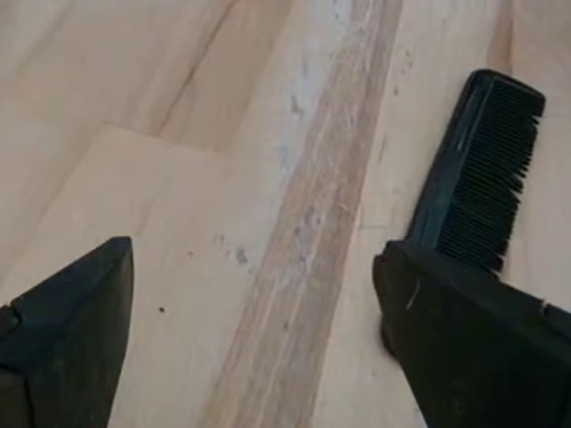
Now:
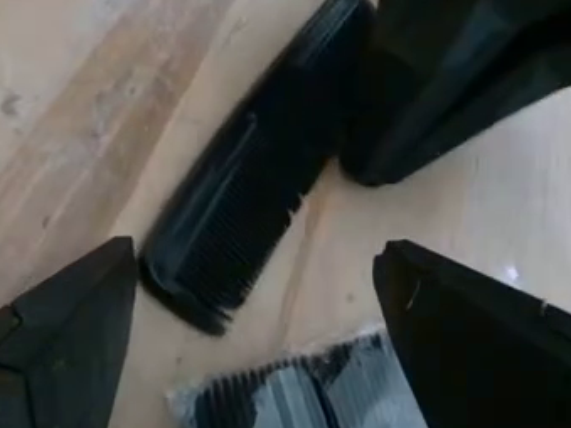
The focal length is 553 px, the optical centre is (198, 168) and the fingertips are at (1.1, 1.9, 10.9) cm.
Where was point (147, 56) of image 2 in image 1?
[321, 191]
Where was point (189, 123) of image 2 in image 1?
[369, 229]
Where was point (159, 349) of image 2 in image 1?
[396, 403]
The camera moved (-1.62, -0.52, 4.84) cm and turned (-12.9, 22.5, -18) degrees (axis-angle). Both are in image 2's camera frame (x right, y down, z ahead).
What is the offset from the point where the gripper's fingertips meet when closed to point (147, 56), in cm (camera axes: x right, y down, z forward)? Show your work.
Match in image 1: (321, 191)
Lens distortion: small
Corrected for the turn = (321, 191) rotated by (12.9, -22.5, 18) degrees = (110, 69)
Disparity in x = 110 − 147 = -37 px
Pixels from centre = 110 − 198 = -88 px
Depth = (focal length × move right − pixels from centre × move ahead) / disparity = (553 × (-1.62) − (-88) × 4.84) / (-37) = (-895.86 − (-425.92)) / (-37) = -469.94 / (-37) = 12.7 cm
Right of the camera = (x − centre x) × depth / focal length = (147 − 198) × 12.7 / 553 = -1.2 cm
Down from the camera = (y − centre y) × depth / focal length = (56 − 168) × 12.7 / 553 = -2.6 cm
From the fingertips = (right, down, depth) − fingertips = (-1.2, -2.6, 12.7) − (1.1, 1.9, 10.9) = (-2.3, -4.5, 1.8) cm
Between the fingers? no
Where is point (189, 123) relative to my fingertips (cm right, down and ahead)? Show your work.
Match in image 1: (369, 229)
Lens distortion: small
Corrected for the turn = (369, 229) rotated by (12.9, -22.5, 18) degrees = (142, 119)
Disparity in x = 142 − 189 = -47 px
Pixels from centre = 142 − 198 = -56 px
Depth = (focal length × move right − pixels from centre × move ahead) / disparity = (553 × (-1.62) − (-56) × 4.84) / (-47) = (-895.86 − (-271.04)) / (-47) = -624.82 / (-47) = 13.3 cm
Right of the camera = (x − centre x) × depth / focal length = (189 − 198) × 13.3 / 553 = -0.2 cm
Down from the camera = (y − centre y) × depth / focal length = (123 − 168) × 13.3 / 553 = -1.1 cm
From the fingertips = (right, down, depth) − fingertips = (-0.2, -1.1, 13.3) − (1.1, 1.9, 10.9) = (-1.3, -3.0, 2.4) cm
Between the fingers? no
